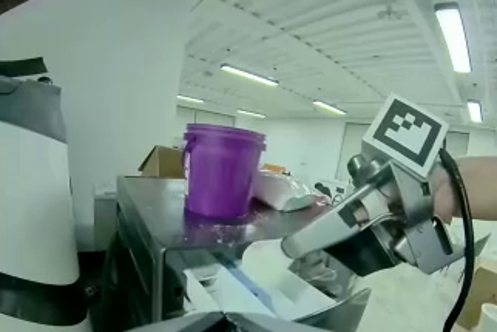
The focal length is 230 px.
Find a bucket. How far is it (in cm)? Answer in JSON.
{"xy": [219, 155], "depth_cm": 40.7}
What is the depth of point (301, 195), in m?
0.539
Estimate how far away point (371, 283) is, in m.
2.413
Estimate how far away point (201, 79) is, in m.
4.664
